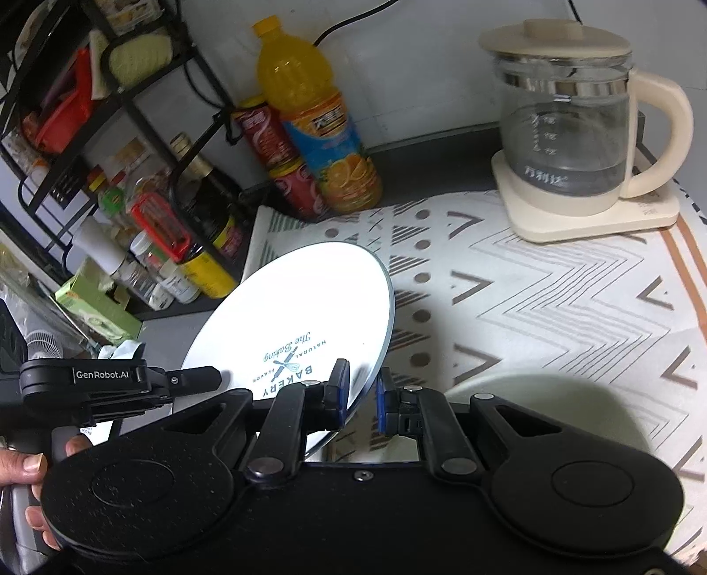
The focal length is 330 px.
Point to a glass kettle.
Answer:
[570, 128]

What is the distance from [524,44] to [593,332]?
25.0cm

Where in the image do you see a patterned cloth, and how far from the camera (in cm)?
(530,301), 27.2 cm

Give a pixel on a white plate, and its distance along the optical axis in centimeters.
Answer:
(305,310), 20.3 centimeters

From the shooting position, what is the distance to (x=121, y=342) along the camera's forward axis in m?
0.500

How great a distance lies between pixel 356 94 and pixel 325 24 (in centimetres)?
10.9

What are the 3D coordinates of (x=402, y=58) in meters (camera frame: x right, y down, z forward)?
(0.049, -0.288, 0.332)

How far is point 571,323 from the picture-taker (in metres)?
0.245

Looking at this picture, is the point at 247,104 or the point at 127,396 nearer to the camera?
the point at 127,396

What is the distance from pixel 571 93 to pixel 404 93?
241 millimetres

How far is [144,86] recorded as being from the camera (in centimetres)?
24.1

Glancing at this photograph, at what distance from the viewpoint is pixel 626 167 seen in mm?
226

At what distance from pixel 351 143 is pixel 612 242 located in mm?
314

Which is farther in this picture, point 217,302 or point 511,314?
point 217,302

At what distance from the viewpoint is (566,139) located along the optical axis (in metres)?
0.218

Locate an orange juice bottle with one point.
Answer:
(318, 119)

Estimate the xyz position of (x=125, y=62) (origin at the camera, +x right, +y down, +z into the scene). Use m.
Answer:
(-0.247, -0.239, 0.210)

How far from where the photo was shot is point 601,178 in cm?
23.3

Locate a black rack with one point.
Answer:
(83, 134)

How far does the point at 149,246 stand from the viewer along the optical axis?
390 mm

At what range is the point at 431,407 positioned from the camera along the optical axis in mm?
84

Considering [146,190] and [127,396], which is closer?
[127,396]
